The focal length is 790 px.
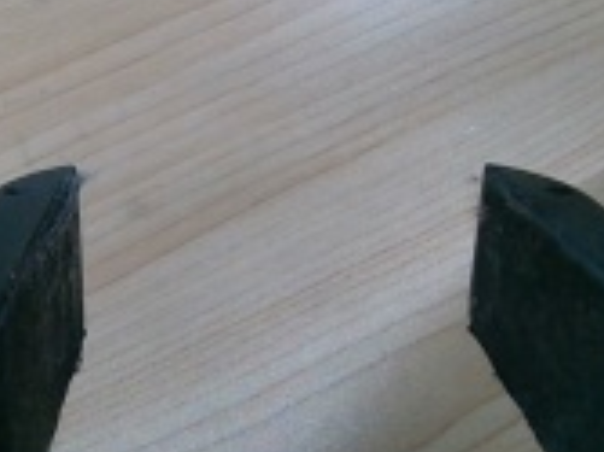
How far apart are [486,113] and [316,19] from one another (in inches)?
2.26

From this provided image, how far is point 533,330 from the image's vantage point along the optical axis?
0.10 metres

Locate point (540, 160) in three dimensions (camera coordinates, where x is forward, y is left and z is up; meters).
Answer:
(0.197, -0.057, 0.016)

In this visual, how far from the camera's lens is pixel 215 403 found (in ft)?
0.54

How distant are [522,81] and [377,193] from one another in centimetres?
5.3

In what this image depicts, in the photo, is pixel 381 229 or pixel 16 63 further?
pixel 16 63

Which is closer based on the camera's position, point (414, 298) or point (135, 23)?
point (414, 298)

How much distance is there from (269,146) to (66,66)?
68mm

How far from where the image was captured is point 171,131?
0.21 meters

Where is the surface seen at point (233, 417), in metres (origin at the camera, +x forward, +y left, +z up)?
(0.163, 0.015, -0.039)

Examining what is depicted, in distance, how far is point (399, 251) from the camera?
18.4cm

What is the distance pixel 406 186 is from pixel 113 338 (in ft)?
0.26

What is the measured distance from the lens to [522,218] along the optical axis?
0.323 feet

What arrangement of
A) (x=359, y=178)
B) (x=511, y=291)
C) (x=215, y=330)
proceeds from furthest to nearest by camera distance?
1. (x=359, y=178)
2. (x=215, y=330)
3. (x=511, y=291)

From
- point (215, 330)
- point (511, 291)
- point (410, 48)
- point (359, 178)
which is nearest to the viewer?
point (511, 291)

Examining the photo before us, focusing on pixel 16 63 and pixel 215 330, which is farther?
pixel 16 63

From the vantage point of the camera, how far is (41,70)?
22.2 cm

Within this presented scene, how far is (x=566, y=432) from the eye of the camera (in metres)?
0.09

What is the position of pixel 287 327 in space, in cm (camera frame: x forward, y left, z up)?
(17.4, 0.4, -2.2)

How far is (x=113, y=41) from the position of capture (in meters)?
0.23

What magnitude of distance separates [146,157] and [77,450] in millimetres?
77

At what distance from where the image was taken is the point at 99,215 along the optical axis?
0.19 m
